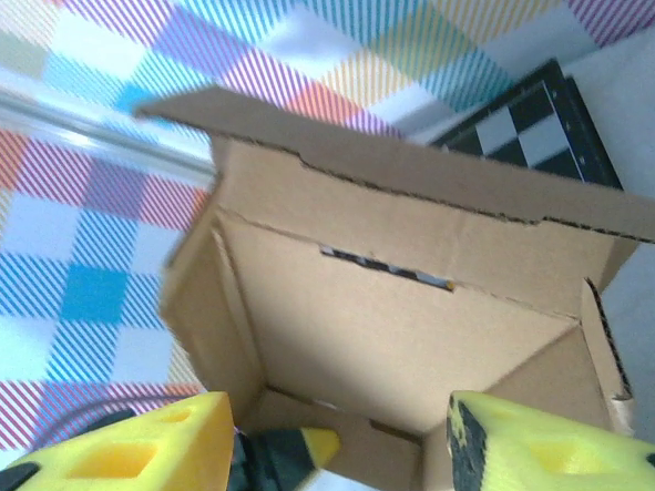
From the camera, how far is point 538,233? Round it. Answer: Somewhere near 14 centimeters.
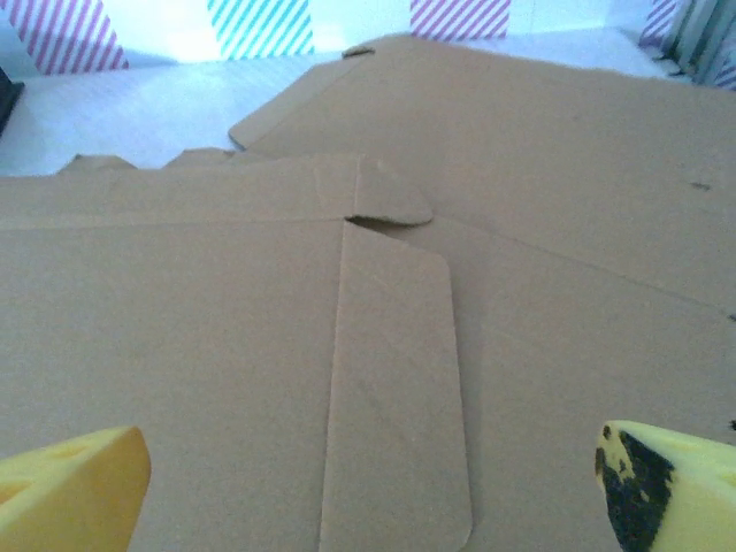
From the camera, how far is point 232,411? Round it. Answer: Somewhere near 18 centimeters.
